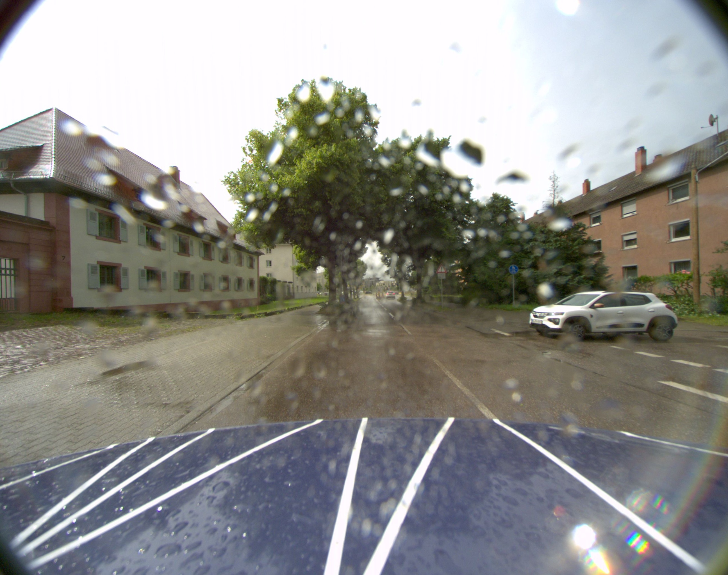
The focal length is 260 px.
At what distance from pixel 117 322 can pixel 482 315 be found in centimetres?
1864

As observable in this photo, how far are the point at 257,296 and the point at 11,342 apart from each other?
2813 cm

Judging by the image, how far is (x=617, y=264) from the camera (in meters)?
22.7

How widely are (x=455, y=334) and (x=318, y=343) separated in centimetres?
499

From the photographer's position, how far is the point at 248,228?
14.1 meters

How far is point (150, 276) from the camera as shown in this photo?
1811cm

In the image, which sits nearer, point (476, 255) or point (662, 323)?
point (662, 323)

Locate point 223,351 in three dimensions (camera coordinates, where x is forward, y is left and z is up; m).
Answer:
(6.98, 3.87, -1.65)

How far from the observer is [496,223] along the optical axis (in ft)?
91.6

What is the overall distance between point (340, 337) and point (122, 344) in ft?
21.0

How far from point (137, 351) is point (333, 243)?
14.2 m

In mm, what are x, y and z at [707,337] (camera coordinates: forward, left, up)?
(8282, -11072, -1511)

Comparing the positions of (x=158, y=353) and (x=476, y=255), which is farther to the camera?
(x=476, y=255)

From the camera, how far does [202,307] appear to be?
2324cm

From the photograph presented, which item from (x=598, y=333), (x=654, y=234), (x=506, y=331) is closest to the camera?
(x=598, y=333)

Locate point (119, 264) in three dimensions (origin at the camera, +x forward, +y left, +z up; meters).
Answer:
(15.71, 15.11, 1.61)

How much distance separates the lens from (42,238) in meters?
12.2

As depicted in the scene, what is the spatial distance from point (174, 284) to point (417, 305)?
21252 millimetres

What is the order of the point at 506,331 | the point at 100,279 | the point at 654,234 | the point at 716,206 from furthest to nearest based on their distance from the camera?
the point at 654,234 > the point at 716,206 > the point at 100,279 > the point at 506,331

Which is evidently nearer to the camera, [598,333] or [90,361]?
[90,361]

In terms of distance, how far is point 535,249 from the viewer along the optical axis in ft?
61.4

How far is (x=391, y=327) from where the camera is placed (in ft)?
35.6

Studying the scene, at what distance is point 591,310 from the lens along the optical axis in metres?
7.57
